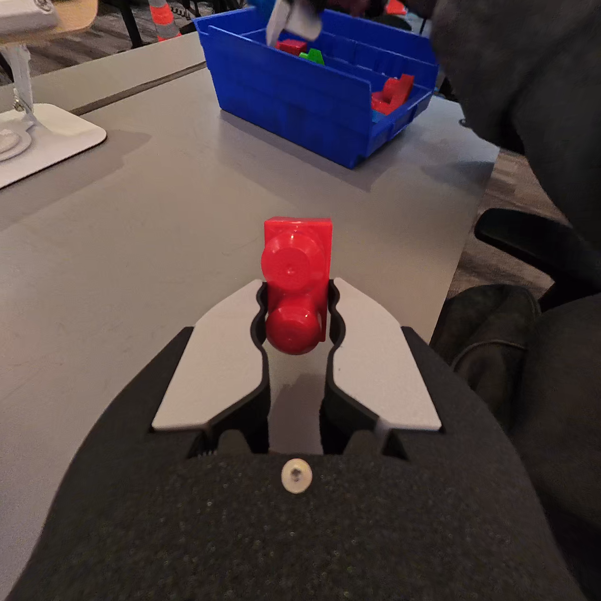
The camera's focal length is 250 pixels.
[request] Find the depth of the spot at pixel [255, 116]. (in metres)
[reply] About 0.391 m.
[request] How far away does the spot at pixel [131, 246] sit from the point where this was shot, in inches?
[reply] About 10.2 in.
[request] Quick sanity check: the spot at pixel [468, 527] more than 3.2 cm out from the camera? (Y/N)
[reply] Y.
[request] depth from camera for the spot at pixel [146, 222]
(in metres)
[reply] About 0.279 m.
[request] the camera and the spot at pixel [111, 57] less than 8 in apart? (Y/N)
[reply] N.
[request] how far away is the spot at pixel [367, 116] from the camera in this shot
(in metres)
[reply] About 0.284 m.
